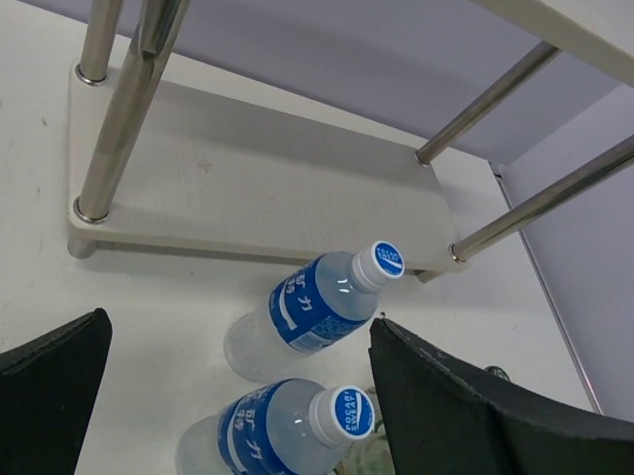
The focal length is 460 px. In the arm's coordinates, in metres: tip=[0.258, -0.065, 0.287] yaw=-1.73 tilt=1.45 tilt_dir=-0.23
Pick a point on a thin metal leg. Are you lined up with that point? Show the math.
Thin metal leg: at (165, 5)
Spot straight below the gripper: (87, 458)
Gap right in the picture ≈ -0.043 m (measured parallel to the ground, though from here the point appears right of the landing spot)
Gap up in the picture ≈ 0.171 m
Picture right, in the arm's axes = (cos(yaw), sin(yaw)) = (cos(-1.73), sin(-1.73)) = (-0.159, -0.987)
Picture up, in the arm's axes = (-sin(yaw), cos(yaw)) = (0.987, -0.159)
Move = gap right * picture right + gap up * picture up = -0.043 * (-0.159, -0.987) + 0.171 * (0.987, -0.159) = (0.176, 0.015) m
New position = tip + move = (0.258, -0.065) + (0.176, 0.015) = (0.434, -0.050) m
Distance to move = sqrt(0.176^2 + 0.015^2) = 0.177 m
Lined up (within 0.02 m)? 0.177 >= 0.02, so no
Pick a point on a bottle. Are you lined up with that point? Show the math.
Bottle: at (285, 434)
Spot straight below the gripper: (87, 458)
Gap right in the picture ≈ 0.083 m
Gap up in the picture ≈ -0.004 m
Picture right, in the arm's axes = (cos(yaw), sin(yaw)) = (cos(-1.73), sin(-1.73)) = (-0.159, -0.987)
Picture up, in the arm's axes = (-sin(yaw), cos(yaw)) = (0.987, -0.159)
Move = gap right * picture right + gap up * picture up = 0.083 * (-0.159, -0.987) + (-0.004) * (0.987, -0.159) = (-0.017, -0.081) m
New position = tip + move = (0.258, -0.065) + (-0.017, -0.081) = (0.241, -0.146) m
Distance to move = sqrt((-0.017)^2 + (-0.081)^2) = 0.083 m
Lined up (within 0.02 m)? 0.083 >= 0.02, so no
